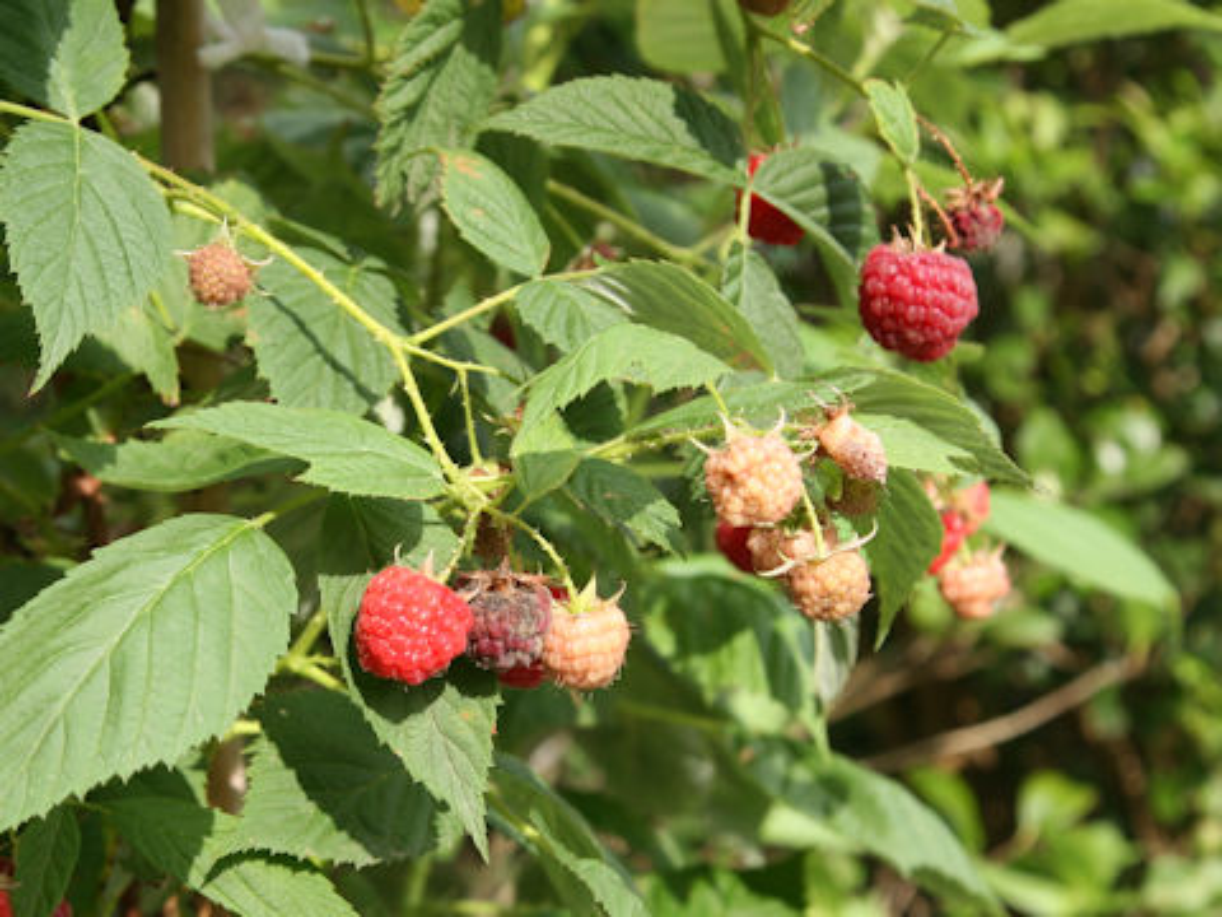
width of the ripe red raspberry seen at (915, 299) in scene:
0.8in
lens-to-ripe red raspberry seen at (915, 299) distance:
14.9in
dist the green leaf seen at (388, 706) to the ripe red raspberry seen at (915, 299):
4.5in
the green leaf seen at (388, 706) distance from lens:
13.5in
